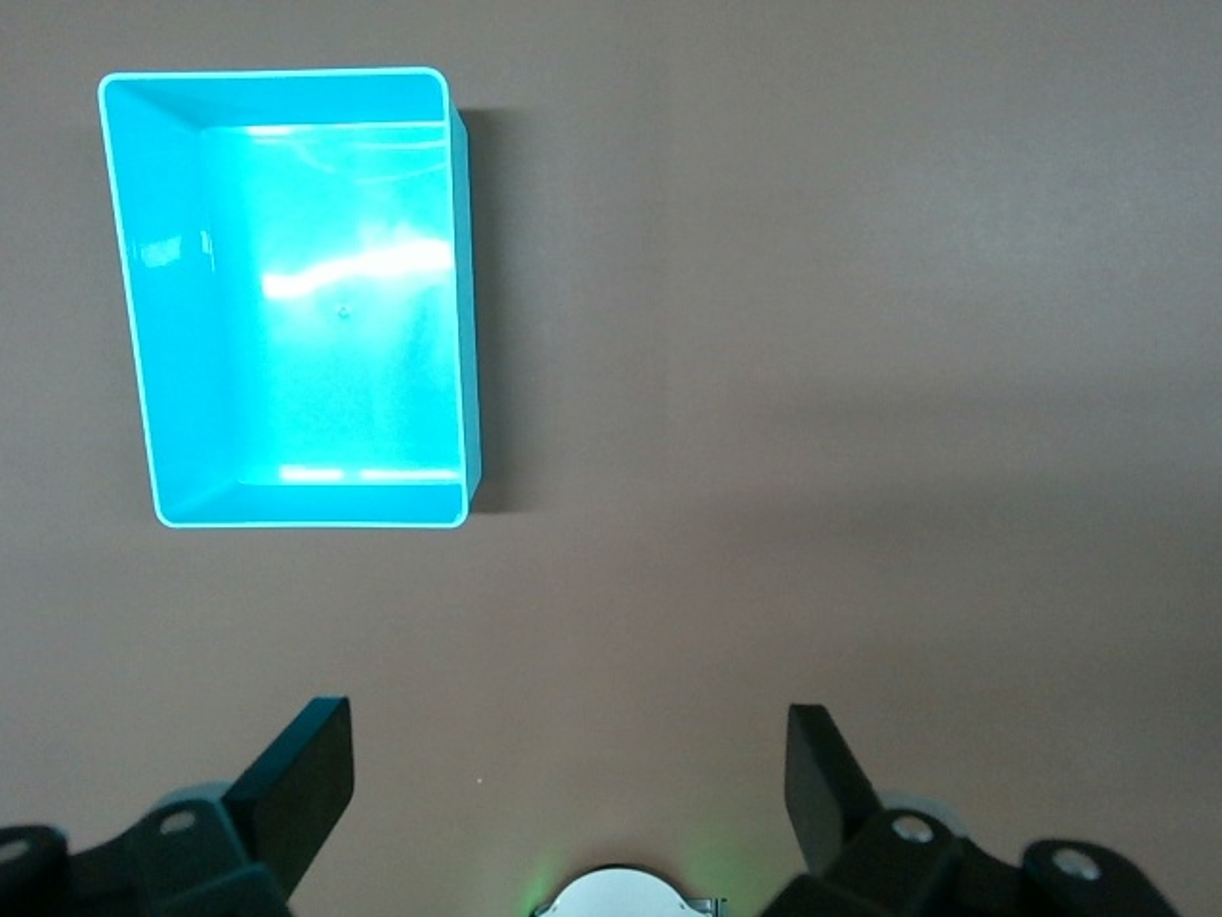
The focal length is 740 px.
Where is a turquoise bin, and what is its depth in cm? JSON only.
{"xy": [294, 201], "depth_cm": 60.7}
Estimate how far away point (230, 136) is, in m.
0.597
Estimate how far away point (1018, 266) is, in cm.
60.4
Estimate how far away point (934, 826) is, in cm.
10.5
